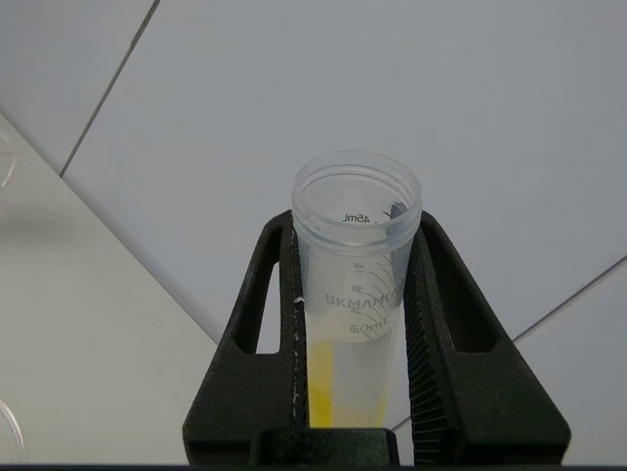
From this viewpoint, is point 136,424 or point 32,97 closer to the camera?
point 136,424

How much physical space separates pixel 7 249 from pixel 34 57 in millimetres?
203

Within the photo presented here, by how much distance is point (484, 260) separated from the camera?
318 millimetres

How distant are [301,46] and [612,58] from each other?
0.21 meters

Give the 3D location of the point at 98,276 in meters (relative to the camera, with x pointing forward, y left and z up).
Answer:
(0.359, 0.182, -0.035)

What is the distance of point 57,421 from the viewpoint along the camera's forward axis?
0.26 metres

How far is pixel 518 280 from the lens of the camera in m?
0.31

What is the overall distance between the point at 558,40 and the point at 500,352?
0.25 metres

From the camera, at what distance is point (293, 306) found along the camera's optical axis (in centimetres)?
13.3

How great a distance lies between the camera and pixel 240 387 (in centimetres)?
10.5

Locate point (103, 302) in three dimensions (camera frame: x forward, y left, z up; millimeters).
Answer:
(343, 170, -54)

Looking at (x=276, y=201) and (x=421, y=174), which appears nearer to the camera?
(x=421, y=174)

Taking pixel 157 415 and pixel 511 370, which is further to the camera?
pixel 157 415

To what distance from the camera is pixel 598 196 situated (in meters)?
0.29

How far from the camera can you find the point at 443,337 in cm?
11.5

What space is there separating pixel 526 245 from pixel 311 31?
22.4cm

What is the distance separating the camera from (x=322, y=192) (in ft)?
0.57

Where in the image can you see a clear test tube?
[356, 275]
